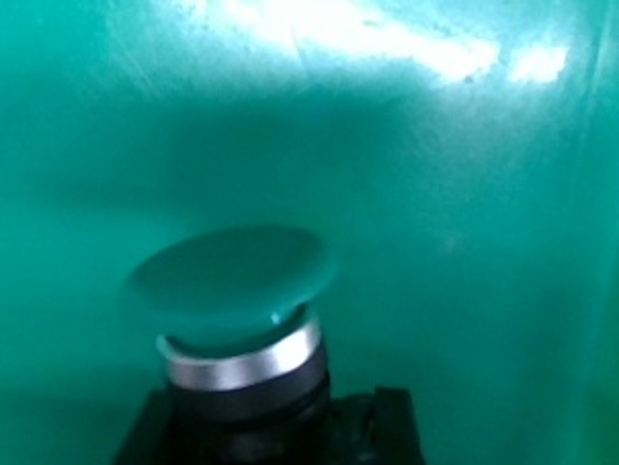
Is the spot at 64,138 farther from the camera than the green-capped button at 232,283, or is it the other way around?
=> The spot at 64,138
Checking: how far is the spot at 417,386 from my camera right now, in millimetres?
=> About 195 mm
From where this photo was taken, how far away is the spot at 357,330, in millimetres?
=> About 193 mm
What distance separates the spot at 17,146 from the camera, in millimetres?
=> About 187 mm
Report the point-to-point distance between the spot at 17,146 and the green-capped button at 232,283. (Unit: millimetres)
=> About 77 mm
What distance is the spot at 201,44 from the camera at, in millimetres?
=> About 181 mm
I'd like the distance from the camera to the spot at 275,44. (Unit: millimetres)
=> About 180 mm
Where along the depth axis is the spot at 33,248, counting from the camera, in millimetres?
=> About 191 mm
